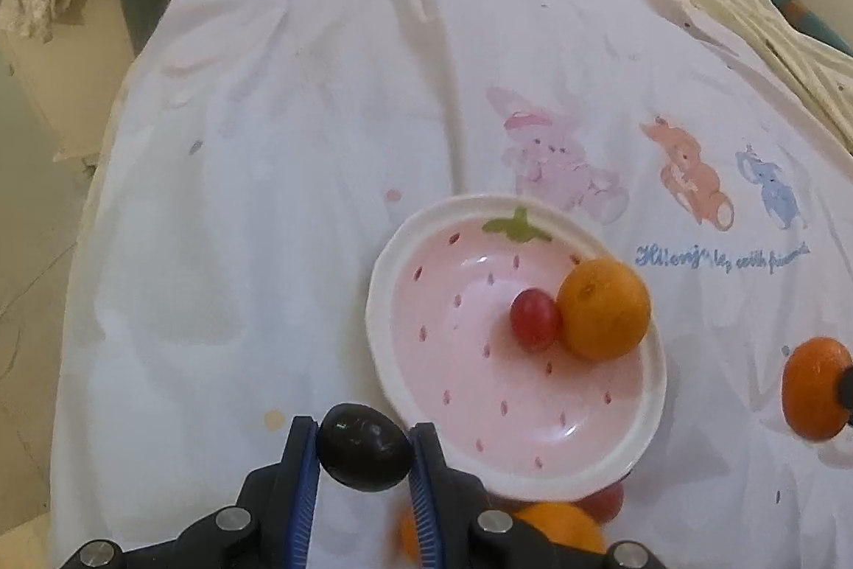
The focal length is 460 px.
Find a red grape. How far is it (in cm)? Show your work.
Position in the image: (534, 320)
Opposite edges: (527, 288), (543, 351)
Span in pixels = sqrt((543 - 527)^2 + (351 - 288)^2) = 65 px
Actual span: about 3.8 cm
Distance from the camera = focal length * actual span / span in pixels = 460 * 3.8 / 65 = 26.9 cm
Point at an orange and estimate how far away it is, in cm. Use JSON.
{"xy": [606, 309], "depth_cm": 23.4}
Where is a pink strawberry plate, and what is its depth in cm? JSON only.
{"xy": [580, 459], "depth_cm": 22.4}
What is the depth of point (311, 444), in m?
0.110
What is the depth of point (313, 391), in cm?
22.5
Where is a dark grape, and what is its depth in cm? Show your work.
Position in the image: (364, 457)
Opposite edges: (340, 483), (385, 416)
Span in pixels = sqrt((385 - 340)^2 + (483 - 416)^2) = 81 px
Actual span: about 2.1 cm
Distance from the camera = focal length * actual span / span in pixels = 460 * 2.1 / 81 = 11.9 cm
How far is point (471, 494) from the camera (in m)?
0.086
